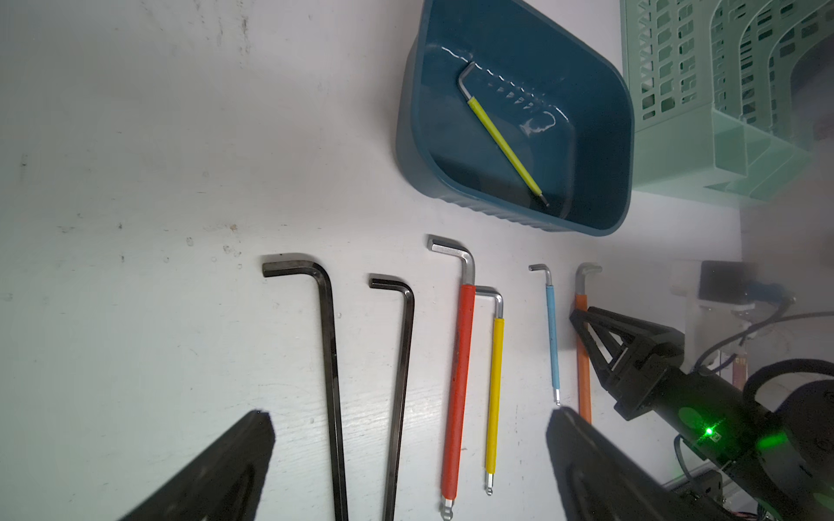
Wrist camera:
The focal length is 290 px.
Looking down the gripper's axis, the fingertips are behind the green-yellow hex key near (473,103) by 26 centimetres.
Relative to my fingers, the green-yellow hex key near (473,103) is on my right.
